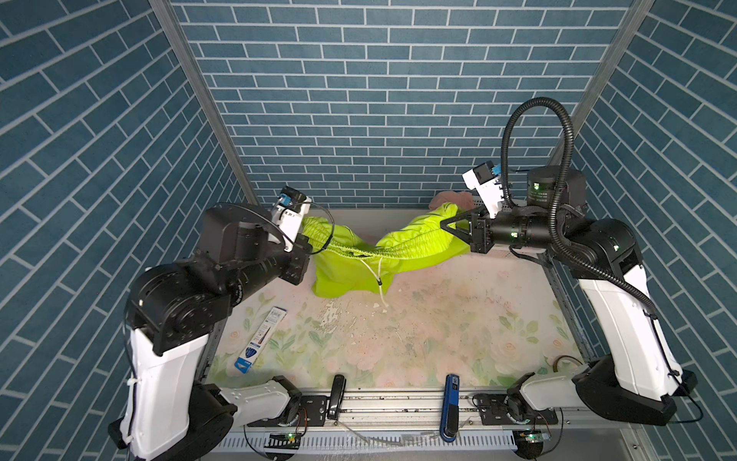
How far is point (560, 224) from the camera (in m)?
0.397
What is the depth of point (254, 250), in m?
0.344
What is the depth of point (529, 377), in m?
0.672
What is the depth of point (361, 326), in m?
0.908
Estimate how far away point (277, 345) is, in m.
0.874
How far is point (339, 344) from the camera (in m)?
0.875
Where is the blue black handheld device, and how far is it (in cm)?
(450, 407), 74.1 cm
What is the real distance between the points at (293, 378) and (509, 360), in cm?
63.7
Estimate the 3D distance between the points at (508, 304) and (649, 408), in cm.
59.9
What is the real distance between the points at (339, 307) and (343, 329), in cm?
7.8
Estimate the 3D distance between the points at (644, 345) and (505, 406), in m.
0.478
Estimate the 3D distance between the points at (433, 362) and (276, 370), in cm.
46.2
